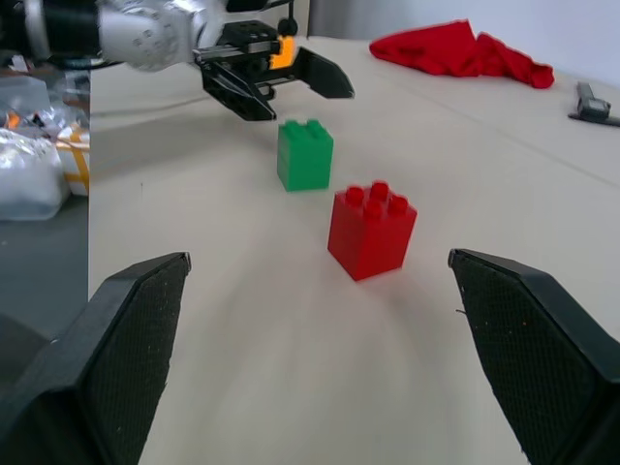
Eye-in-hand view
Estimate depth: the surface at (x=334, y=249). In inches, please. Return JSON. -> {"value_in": 8.5}
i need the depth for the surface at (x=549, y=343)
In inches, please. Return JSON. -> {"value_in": 2.6}
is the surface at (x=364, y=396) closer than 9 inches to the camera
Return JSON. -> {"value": true}
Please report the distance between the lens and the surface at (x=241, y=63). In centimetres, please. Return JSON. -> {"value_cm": 32.2}
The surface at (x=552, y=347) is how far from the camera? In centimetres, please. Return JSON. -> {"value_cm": 6.5}
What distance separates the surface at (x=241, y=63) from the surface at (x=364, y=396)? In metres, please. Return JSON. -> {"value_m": 0.279}
